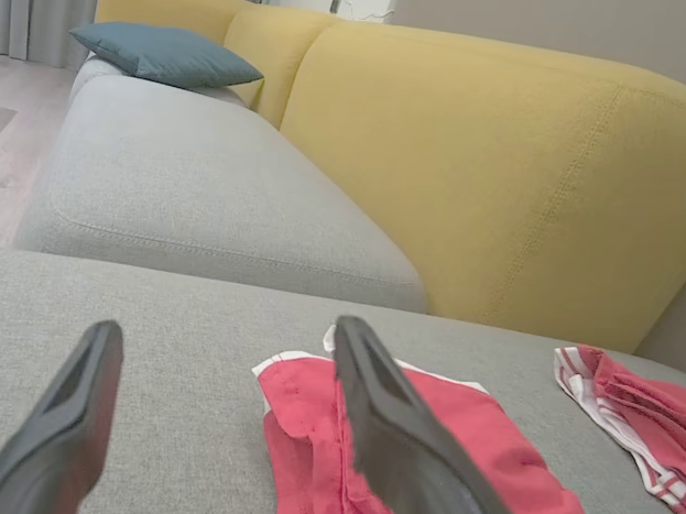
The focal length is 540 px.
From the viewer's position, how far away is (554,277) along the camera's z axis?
77.5 cm

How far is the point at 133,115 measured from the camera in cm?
101.2

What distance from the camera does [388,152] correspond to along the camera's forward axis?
1076 mm

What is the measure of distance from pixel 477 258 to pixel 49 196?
0.584 meters

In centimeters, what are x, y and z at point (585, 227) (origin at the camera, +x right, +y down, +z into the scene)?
(29.6, -3.6, 75.0)

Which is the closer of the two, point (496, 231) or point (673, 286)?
point (496, 231)

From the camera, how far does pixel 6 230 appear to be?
1146 mm

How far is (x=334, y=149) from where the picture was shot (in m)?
1.293

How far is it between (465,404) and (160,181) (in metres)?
0.535

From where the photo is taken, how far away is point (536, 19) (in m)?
1.295

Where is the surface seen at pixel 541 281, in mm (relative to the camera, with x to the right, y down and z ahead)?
(254, 33, 774)

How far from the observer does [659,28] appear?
1.031m

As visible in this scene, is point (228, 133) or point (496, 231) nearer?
point (496, 231)

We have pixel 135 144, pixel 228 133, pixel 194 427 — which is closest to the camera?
pixel 194 427

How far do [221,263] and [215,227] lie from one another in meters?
0.052

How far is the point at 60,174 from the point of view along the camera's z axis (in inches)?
26.84

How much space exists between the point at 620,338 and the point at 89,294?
774 millimetres

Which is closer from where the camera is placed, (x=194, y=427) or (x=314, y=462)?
(x=314, y=462)

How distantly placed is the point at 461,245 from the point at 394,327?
34.3 cm

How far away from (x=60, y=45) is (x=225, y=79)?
2154mm

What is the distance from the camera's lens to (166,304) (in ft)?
1.325

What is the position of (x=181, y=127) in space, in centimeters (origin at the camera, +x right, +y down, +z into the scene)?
(-31.4, -25.6, 102.7)

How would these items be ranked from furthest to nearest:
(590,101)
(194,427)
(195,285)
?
(590,101) → (195,285) → (194,427)
